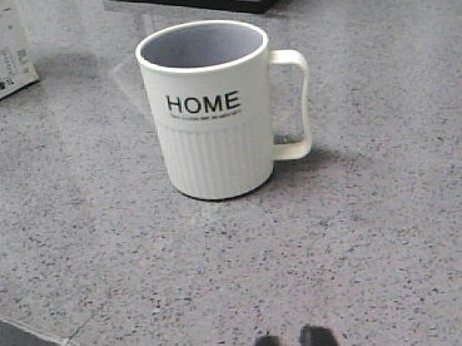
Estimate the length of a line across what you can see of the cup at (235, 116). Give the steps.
Physical size ≈ 11.2 cm
Edge pixels: (210, 20), (255, 187)
Size in pixels = √((255 - 210)² + (187 - 20)²) = 173 px
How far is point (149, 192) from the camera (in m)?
0.420
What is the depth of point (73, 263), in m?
0.364
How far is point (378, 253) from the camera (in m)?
0.353
